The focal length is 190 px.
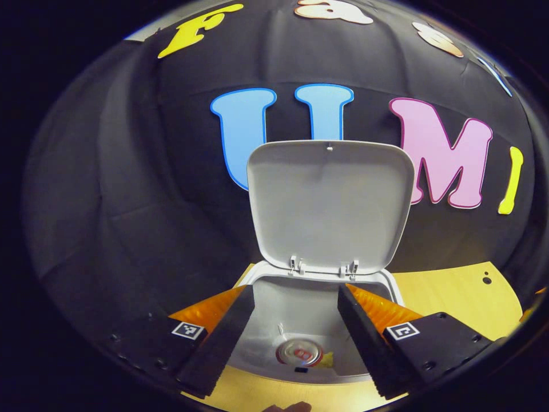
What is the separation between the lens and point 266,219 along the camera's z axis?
245 mm

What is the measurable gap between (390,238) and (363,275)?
7.7 cm

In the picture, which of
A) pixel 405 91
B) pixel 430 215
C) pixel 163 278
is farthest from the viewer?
pixel 163 278

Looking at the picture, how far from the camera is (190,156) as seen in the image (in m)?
0.475

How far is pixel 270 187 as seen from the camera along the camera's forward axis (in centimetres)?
22.1

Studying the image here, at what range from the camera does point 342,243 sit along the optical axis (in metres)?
0.232

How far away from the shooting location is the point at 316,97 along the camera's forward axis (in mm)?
334

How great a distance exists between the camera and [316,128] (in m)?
0.365

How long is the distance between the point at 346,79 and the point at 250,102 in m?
0.232

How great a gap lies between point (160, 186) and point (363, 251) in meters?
0.615

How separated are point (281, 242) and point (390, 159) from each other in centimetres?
19.0

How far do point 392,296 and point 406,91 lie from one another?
0.472 metres

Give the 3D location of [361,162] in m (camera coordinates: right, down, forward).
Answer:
(0.091, -0.054, 0.174)

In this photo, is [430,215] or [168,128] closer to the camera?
[430,215]

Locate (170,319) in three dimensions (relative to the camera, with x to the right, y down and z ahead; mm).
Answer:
(-62, 71, 72)

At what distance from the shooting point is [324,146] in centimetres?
17.8

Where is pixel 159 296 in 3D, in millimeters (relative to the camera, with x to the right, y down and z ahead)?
(-508, 423, 578)

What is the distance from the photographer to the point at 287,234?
250 millimetres

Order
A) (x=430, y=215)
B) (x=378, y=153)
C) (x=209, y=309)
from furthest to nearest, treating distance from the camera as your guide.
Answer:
(x=430, y=215)
(x=378, y=153)
(x=209, y=309)

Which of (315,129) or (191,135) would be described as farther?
(191,135)

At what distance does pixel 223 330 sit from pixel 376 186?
206 mm

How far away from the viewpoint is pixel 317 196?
21.1 centimetres

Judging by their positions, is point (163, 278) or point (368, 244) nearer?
point (368, 244)
